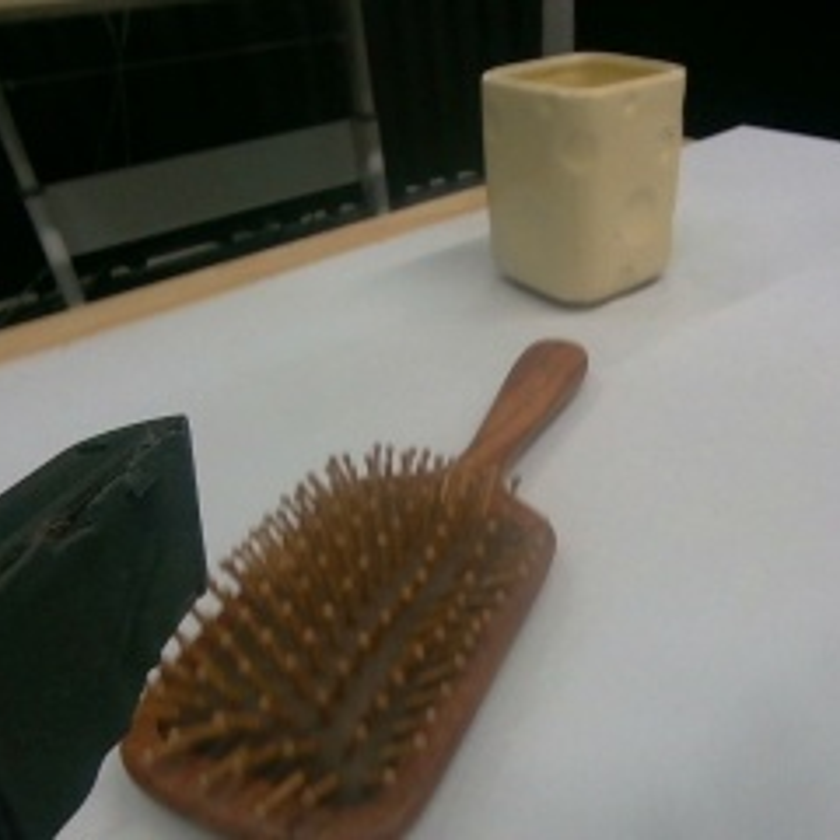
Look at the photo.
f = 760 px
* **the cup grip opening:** 10 cm.
